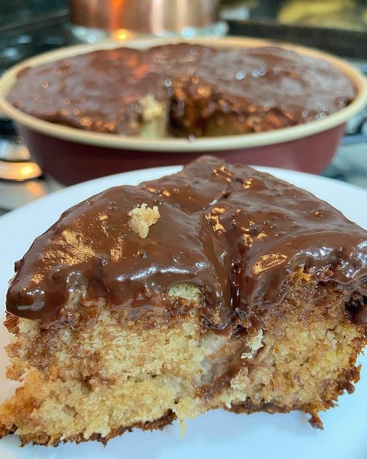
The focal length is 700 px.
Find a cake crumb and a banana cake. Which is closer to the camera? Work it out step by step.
Cake crumb: at (143, 219), depth ≈ 25.4 cm
Banana cake: at (183, 89), depth ≈ 42.6 cm
Depths: 25.4 < 42.6
Closer: cake crumb
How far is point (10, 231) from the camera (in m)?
0.309
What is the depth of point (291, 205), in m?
0.272
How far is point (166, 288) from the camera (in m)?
0.246
